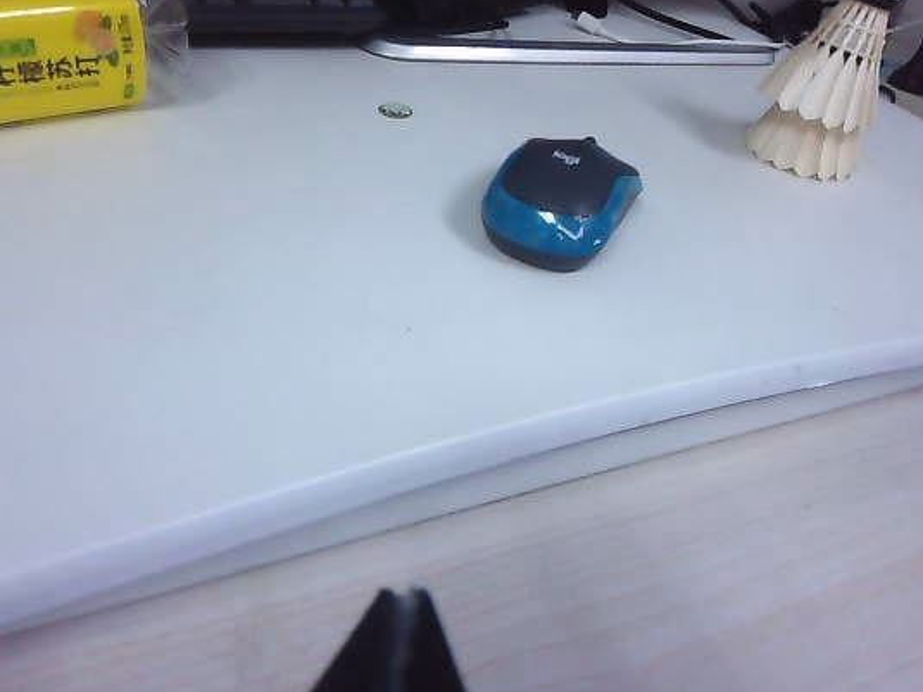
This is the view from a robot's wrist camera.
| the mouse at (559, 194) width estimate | 5.4 centimeters |
